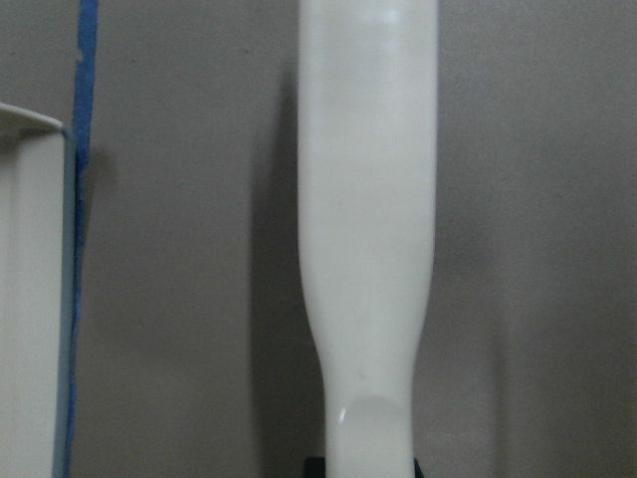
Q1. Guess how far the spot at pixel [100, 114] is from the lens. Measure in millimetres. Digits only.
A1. 229

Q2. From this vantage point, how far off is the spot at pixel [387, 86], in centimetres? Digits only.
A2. 12.3

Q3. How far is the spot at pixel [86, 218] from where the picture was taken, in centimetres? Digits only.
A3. 22.7

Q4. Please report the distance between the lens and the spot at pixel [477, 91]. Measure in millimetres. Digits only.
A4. 223

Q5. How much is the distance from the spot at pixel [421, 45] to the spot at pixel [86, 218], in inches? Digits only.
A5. 7.1

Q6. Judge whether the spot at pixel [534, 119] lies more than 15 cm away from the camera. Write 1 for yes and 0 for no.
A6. 1

